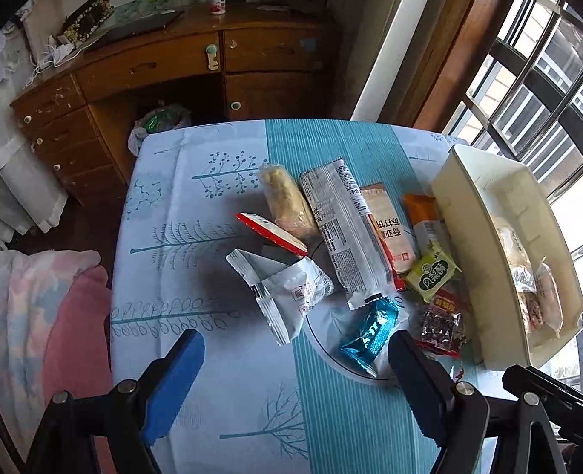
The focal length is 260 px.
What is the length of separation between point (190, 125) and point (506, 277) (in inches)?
49.15

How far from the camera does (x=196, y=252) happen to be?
28.5 centimetres

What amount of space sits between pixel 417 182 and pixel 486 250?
162 millimetres

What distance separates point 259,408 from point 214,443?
6.2 centimetres

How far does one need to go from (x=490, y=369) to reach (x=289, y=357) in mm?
270

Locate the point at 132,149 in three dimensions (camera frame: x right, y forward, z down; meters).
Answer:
(-0.704, 0.968, -0.406)

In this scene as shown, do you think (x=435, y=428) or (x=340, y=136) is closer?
(x=435, y=428)

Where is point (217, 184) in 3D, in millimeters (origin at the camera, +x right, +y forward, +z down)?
(-97, 333, -71)

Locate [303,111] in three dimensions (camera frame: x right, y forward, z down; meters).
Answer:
(0.042, 0.864, -0.454)

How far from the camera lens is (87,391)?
1.178ft

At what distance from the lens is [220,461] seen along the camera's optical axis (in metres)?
0.179

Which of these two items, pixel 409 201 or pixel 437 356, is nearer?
pixel 437 356

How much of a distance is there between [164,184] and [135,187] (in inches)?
1.82

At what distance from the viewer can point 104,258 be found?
939mm

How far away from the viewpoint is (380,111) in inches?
27.21

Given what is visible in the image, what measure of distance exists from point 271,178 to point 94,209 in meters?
1.238

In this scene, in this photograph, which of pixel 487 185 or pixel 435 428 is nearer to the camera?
pixel 435 428

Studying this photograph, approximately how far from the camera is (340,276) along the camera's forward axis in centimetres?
25.4

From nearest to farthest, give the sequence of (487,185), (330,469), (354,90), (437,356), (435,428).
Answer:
1. (435,428)
2. (330,469)
3. (437,356)
4. (487,185)
5. (354,90)

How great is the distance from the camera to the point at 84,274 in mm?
437

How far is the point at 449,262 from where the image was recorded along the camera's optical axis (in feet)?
0.880

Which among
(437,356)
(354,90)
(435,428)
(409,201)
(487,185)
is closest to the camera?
(435,428)

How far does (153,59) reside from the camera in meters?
0.572
